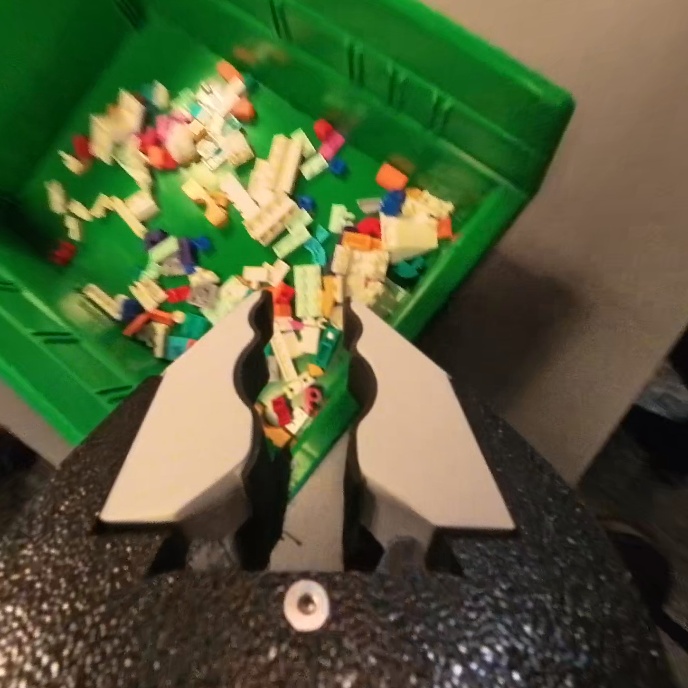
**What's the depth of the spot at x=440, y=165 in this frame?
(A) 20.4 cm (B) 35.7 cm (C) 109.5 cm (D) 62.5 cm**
(A) 20.4 cm

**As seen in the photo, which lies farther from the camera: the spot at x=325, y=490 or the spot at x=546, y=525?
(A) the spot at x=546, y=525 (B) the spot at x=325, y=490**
(B) the spot at x=325, y=490

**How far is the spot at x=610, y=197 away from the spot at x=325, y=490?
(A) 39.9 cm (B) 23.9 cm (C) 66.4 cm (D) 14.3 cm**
(B) 23.9 cm

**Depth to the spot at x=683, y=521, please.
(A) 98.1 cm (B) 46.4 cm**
(A) 98.1 cm

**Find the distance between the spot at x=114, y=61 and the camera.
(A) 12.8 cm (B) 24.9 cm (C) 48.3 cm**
(B) 24.9 cm

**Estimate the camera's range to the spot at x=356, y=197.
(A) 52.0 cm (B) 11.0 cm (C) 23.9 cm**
(C) 23.9 cm

